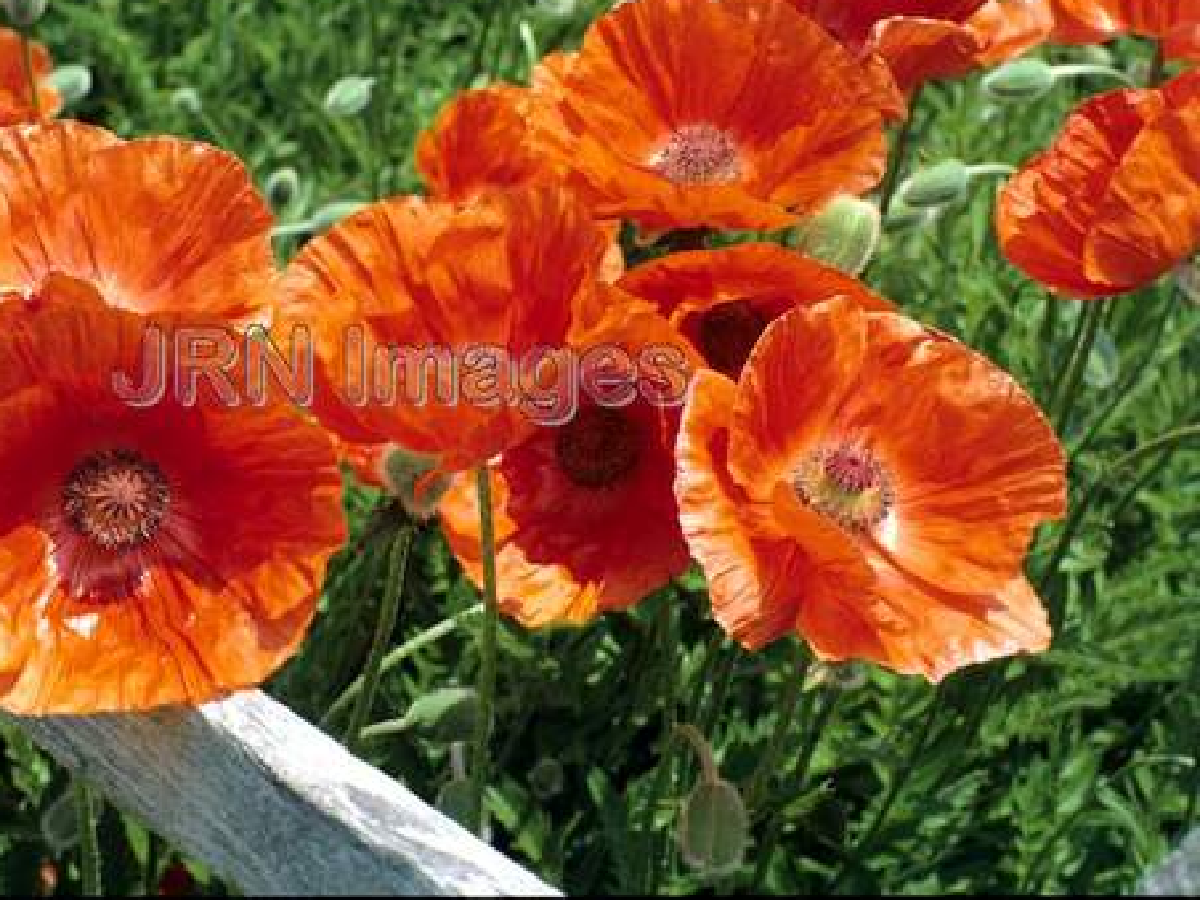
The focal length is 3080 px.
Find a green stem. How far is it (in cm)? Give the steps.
Pixel: (484, 646)
Edge pixels: (479, 829), (487, 465)
Size in the image = √((487 − 479)² + (829 − 465)²) = 364 px
Physical size ≈ 10.7 cm
Distance = focal length × physical size / size in the image = 3080 × 10.7 / 364 = 90.5 cm
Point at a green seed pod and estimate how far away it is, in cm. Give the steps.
Pixel: (712, 826)
Edge pixels: (712, 874), (715, 779)
Size in the image = √((715 − 712)² + (874 − 779)²) = 95 px
Physical size ≈ 2.8 cm
Distance = focal length × physical size / size in the image = 3080 × 2.8 / 95 = 90.8 cm
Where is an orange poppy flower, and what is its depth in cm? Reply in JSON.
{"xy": [118, 529], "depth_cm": 85.3}
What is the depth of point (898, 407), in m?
0.88
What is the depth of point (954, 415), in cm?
87.7
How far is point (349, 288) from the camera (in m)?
0.84
